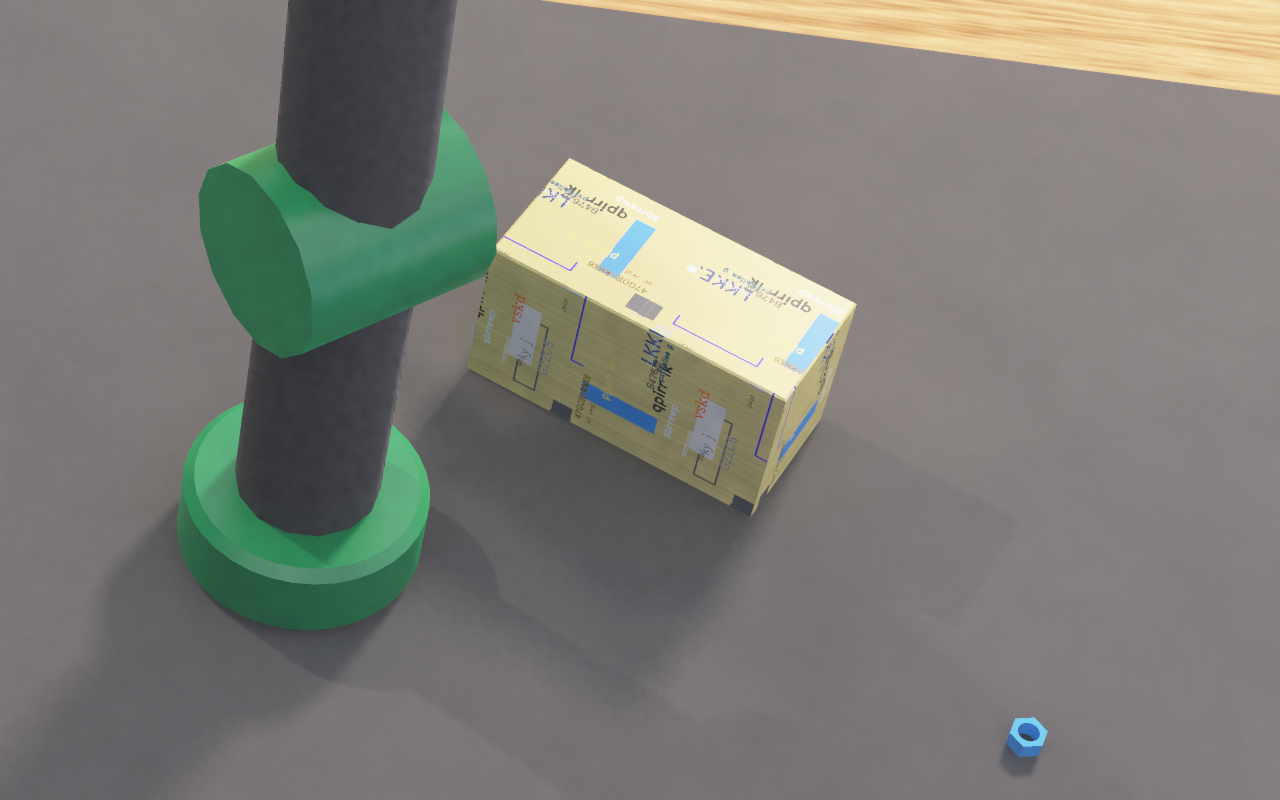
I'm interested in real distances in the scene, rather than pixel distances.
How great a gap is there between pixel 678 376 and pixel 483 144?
189mm

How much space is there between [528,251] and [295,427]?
148 millimetres

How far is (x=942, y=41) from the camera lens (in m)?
2.804

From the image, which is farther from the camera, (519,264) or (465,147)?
(519,264)

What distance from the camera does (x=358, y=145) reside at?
1.157 meters

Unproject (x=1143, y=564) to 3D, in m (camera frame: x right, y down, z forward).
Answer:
(0.197, 0.064, 1.407)

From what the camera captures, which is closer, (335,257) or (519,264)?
(335,257)

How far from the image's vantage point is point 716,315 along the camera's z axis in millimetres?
1360

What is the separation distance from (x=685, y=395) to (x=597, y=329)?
4.2 cm

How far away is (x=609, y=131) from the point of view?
1.516 m

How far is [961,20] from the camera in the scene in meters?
2.825

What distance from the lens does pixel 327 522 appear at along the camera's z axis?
1.297 m

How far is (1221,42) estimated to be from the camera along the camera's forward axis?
2.860m

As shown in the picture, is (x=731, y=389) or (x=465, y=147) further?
(x=731, y=389)

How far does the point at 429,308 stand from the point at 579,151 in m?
0.115

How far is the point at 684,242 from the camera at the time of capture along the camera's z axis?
138.2 cm

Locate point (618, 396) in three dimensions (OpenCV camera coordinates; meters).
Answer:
(-0.008, -0.001, 1.381)
